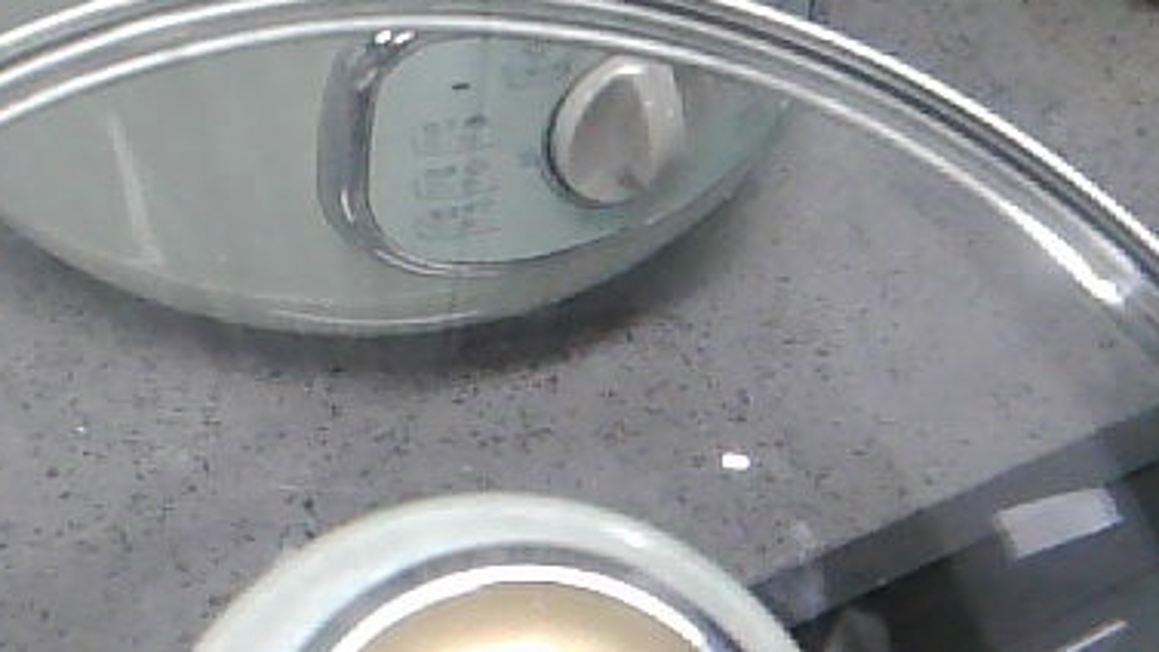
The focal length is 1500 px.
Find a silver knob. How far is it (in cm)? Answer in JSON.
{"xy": [622, 118], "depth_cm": 31.3}
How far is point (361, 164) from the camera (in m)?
0.310
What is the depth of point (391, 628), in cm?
11.5
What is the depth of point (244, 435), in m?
0.368
